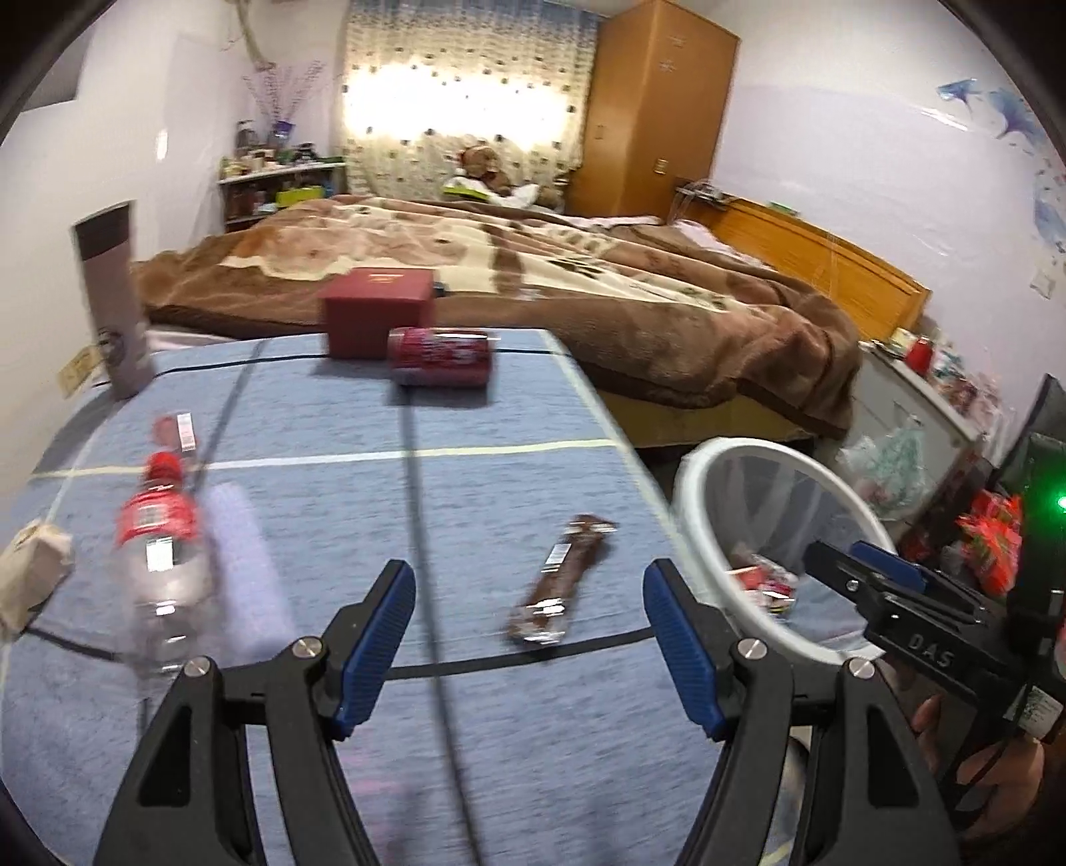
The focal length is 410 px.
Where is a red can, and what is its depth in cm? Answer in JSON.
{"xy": [440, 356], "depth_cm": 31.2}
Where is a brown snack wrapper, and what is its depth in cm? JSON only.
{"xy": [563, 577], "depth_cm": 21.2}
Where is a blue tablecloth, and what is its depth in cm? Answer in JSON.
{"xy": [473, 763], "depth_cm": 13.8}
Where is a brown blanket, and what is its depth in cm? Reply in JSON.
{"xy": [600, 279], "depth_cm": 87.0}
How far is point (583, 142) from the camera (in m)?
1.941
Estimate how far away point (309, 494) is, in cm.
23.3
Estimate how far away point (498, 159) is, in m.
2.007
